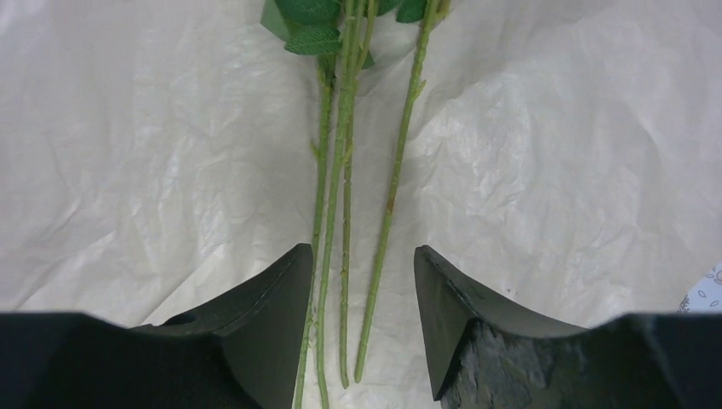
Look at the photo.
[request] How far should the end effector advance along its axis to be level with the paper at [560, 193] in m?
[reply] about 0.093 m
[request] how much do we shift the wrist sideways to center the fingers on the paper at [560, 193]
Report lengths in m.
[reply] right: 0.140 m
